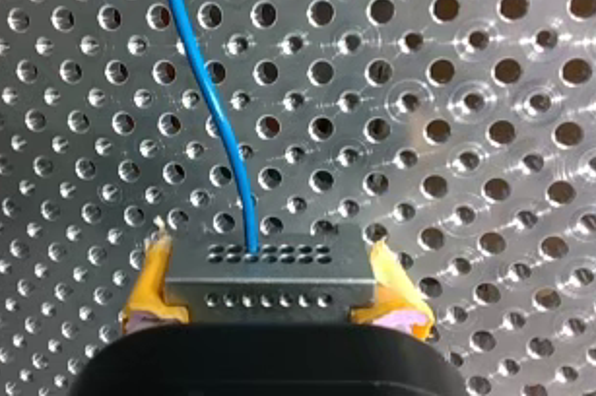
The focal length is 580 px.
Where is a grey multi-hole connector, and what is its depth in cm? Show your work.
Location: (299, 282)
Edge pixels: (167, 274), (371, 274)
Size in the image = 371 - 167 = 204 px
True size ≈ 4.3 cm
Distance from the camera = focal length · true size / size in the image = 580 · 4.3 / 204 = 12.2 cm
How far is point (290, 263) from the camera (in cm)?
12.8
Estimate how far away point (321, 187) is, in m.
0.221
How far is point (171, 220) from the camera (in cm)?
24.2
